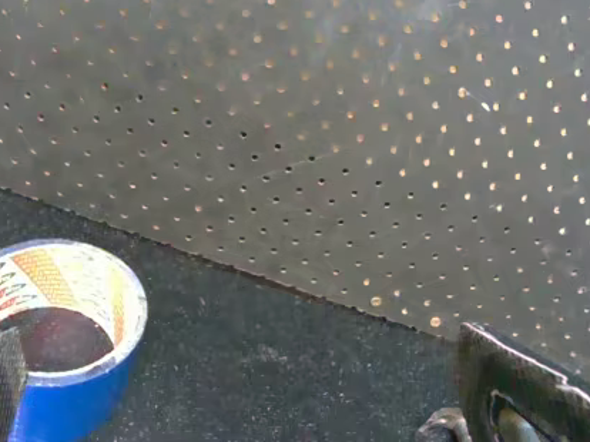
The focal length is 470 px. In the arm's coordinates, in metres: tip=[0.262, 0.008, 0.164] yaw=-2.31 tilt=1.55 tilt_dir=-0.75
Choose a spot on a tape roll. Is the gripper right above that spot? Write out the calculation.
Tape roll: pixel (50, 277)
Going straight down, the gripper lands: below the image
Offset right in the image ≈ -0.072 m
Offset up in the image ≈ 0.129 m
Image right, in the arm's axes = (cos(yaw), sin(yaw)) = (cos(-2.31), sin(-2.31)) = (-0.674, -0.739)
Image up, in the arm's axes = (-sin(yaw), cos(yaw)) = (0.739, -0.674)
Move = offset right × image right + offset up × image up = -0.072 × (-0.674, -0.739) + 0.129 × (0.739, -0.674) = (0.144, -0.034) m
Target = tip + move = (0.262, 0.008) + (0.144, -0.034) = (0.406, -0.026) m
Length of the move = √(0.144² + (-0.034)²) = 0.148 m
Lined up (within 0.02 m)? 0.148 ≥ 0.02, so no
